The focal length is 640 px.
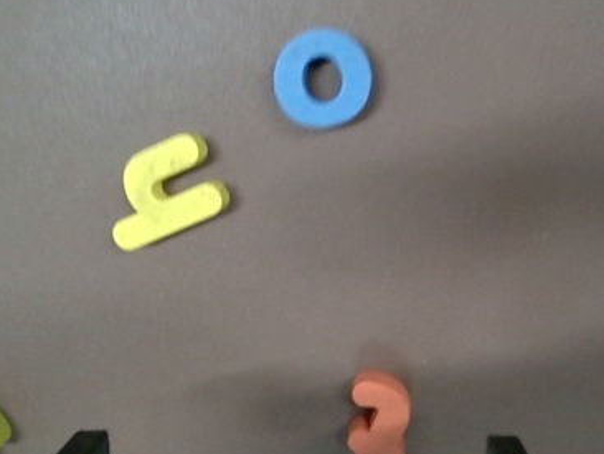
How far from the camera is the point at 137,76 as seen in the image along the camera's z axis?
17.9 centimetres

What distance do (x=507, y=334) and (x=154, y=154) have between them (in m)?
0.109

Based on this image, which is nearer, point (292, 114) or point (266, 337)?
point (292, 114)

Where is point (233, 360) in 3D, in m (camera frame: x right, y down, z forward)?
(-0.020, 0.040, 0.192)

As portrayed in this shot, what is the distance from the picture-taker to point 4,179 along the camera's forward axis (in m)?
0.193

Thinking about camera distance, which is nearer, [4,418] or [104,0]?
[104,0]

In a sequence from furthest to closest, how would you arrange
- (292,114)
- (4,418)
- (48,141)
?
(4,418)
(48,141)
(292,114)

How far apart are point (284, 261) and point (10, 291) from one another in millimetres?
86

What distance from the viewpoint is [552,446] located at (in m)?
0.179

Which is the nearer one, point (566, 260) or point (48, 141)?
point (566, 260)

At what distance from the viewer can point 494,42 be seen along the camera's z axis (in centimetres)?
16.0

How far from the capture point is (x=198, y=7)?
172 millimetres

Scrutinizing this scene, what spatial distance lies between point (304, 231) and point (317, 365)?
0.131 feet

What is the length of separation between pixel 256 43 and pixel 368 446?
0.116 meters

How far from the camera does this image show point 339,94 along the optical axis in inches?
6.43

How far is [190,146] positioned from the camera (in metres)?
0.173

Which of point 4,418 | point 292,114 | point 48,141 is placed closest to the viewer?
point 292,114

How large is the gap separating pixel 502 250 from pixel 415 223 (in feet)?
0.081

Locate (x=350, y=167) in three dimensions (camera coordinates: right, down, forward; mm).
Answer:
(13, -16, 173)

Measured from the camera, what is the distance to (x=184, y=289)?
0.623 ft

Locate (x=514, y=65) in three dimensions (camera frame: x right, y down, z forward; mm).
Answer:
(55, -42, 160)

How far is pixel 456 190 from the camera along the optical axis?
16.9cm
